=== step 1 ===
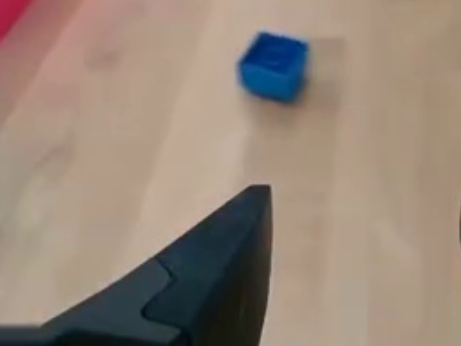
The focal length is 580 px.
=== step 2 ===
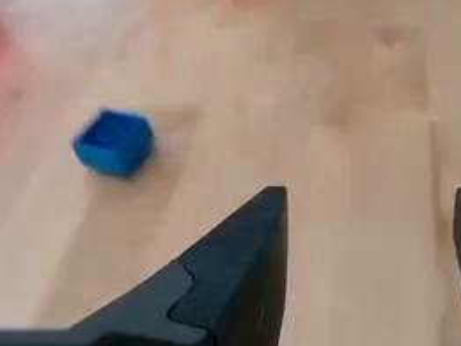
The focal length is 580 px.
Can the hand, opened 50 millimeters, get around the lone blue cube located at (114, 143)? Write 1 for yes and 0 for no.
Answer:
1
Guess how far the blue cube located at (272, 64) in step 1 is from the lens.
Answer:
Approx. 328 millimeters.
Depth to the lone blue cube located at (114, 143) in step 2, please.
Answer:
Approx. 322 millimeters.
